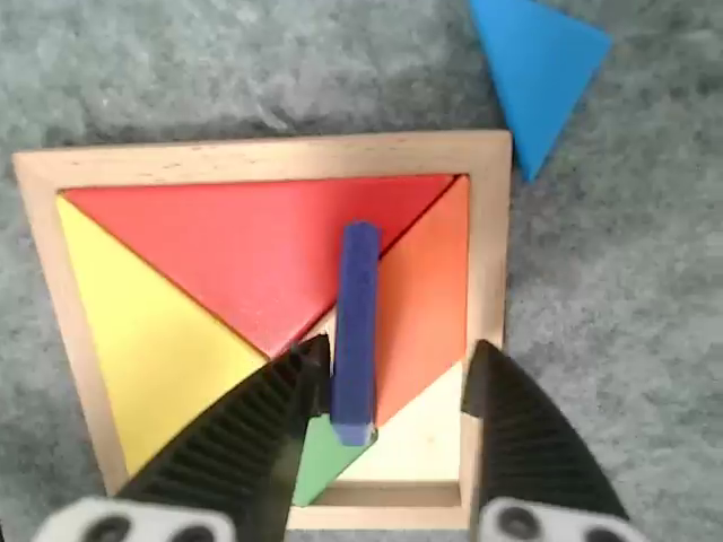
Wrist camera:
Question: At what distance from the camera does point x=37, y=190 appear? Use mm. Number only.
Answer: 132

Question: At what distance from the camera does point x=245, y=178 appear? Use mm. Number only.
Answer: 126

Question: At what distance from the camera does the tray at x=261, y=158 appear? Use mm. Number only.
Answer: 123

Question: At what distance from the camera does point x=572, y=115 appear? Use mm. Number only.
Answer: 122

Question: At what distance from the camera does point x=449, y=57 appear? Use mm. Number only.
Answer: 119

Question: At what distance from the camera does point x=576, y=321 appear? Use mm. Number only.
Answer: 142

